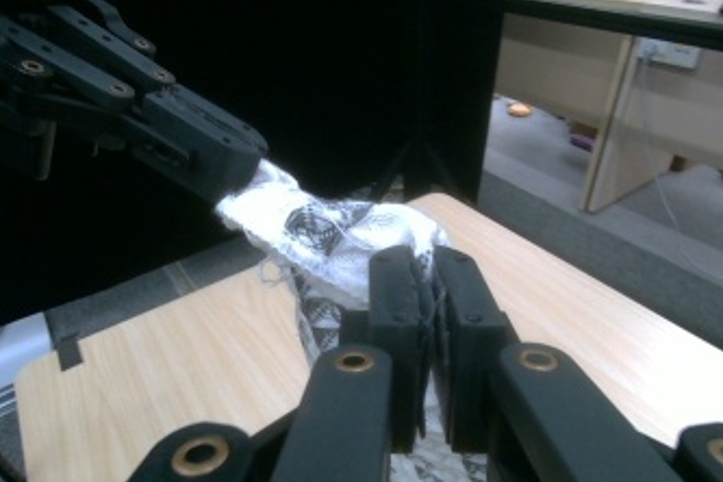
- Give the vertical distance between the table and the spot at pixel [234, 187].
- About 30.3 centimetres
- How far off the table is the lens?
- About 38.1 centimetres
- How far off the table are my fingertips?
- About 30.9 centimetres
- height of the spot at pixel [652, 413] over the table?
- About 0.0 centimetres
